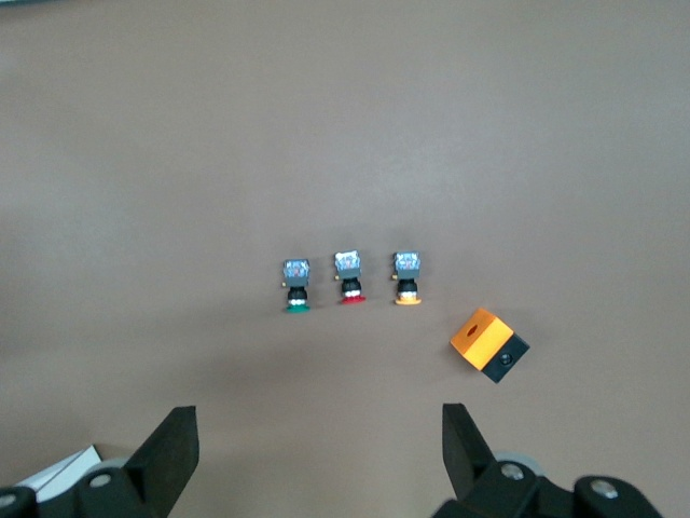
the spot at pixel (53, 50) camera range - 0.612m
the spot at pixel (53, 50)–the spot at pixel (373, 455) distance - 0.790m
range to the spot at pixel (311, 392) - 0.661m
